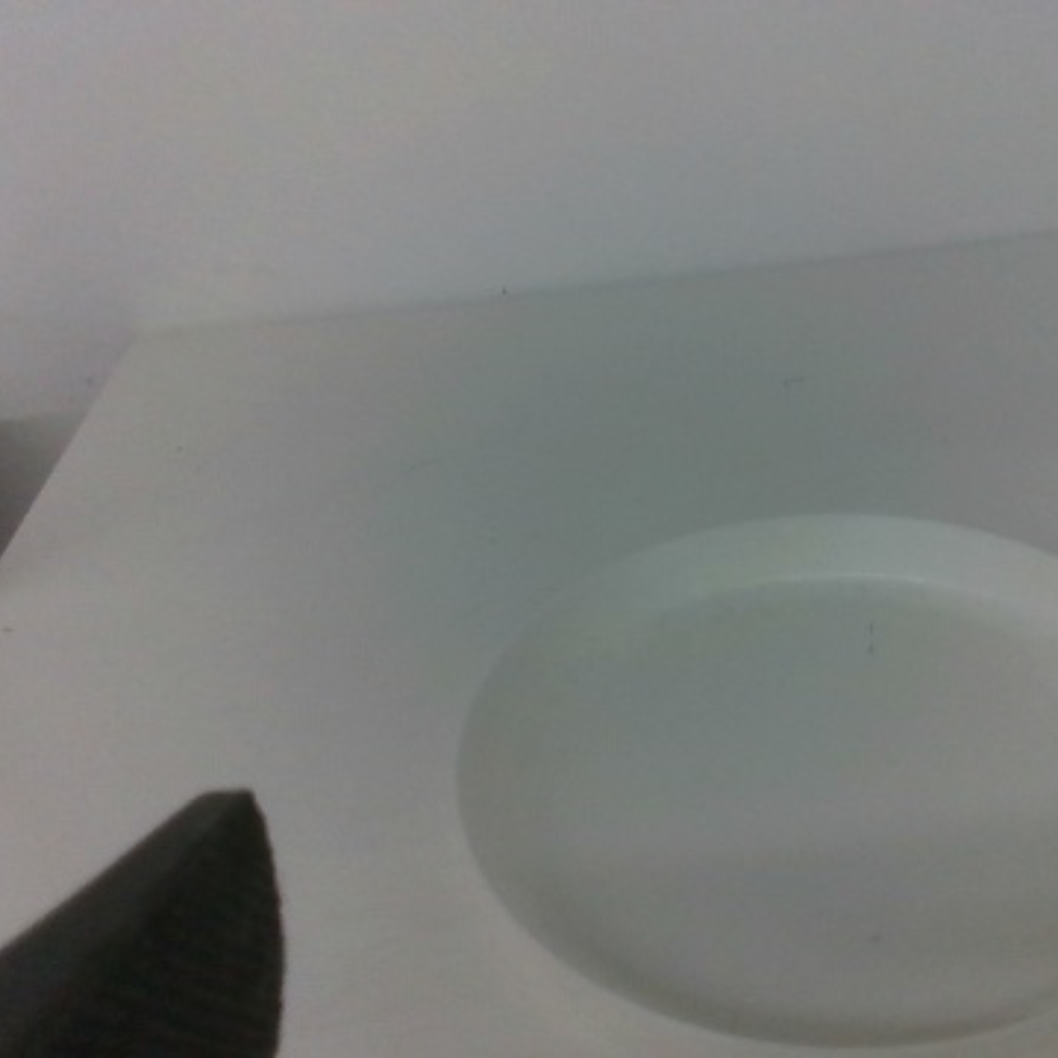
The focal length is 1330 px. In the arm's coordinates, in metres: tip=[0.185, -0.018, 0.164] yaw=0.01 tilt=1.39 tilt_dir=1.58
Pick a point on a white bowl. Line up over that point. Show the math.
White bowl: pixel (850, 771)
Where the gripper would land: below the picture
Gap right in the picture ≈ 0.042 m
Gap up in the picture ≈ 0.173 m
Picture right, in the arm's axes = (cos(yaw), sin(yaw)) = (cos(0.01), sin(0.01)) = (1.000, 0.010)
Picture up, in the arm's axes = (-sin(yaw), cos(yaw)) = (-0.010, 1.000)
Move = gap right × picture right + gap up × picture up = 0.042 × (1.000, 0.010) + 0.173 × (-0.010, 1.000) = (0.040, 0.173) m
Goal = tip + move = (0.185, -0.018) + (0.040, 0.173) = (0.225, 0.155) m
Length of the move = √(0.040² + 0.173²) = 0.178 m
Lined up before the move (within 0.02 m)? 0.178 ≥ 0.02, so no
